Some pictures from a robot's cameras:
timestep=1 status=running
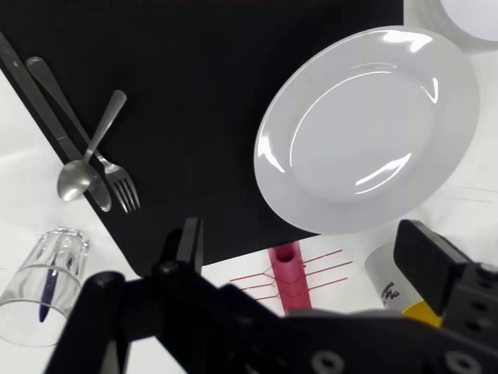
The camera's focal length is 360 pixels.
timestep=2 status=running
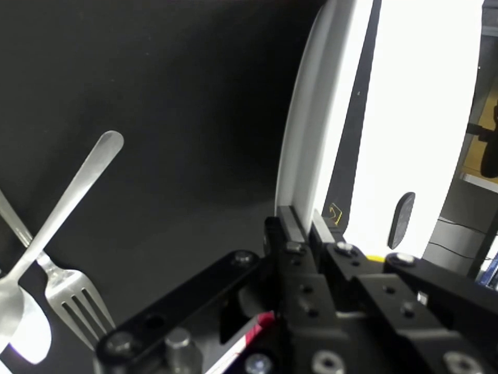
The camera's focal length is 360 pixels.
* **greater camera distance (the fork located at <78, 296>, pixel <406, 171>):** pixel <406, 171>
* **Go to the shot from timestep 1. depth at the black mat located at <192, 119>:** 367 millimetres
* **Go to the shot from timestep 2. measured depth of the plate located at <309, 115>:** 166 millimetres
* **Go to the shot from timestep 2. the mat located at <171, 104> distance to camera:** 213 millimetres
